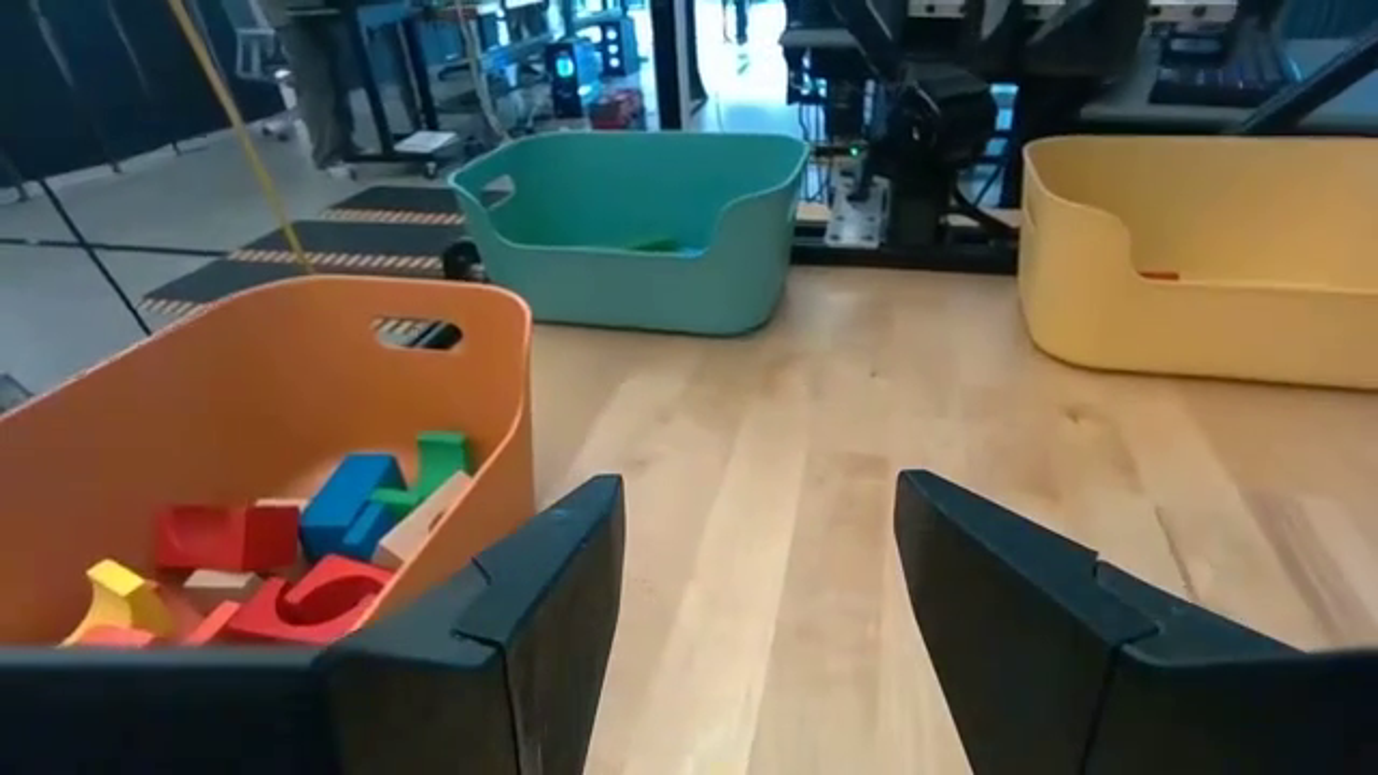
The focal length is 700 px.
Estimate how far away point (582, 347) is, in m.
0.56
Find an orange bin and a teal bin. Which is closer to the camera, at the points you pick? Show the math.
Orange bin: pixel (257, 410), depth ≈ 39.5 cm
Teal bin: pixel (625, 216), depth ≈ 68.5 cm
Comparison: 39.5 < 68.5
Closer: orange bin
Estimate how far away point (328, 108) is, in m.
3.99
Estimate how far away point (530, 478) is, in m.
0.37
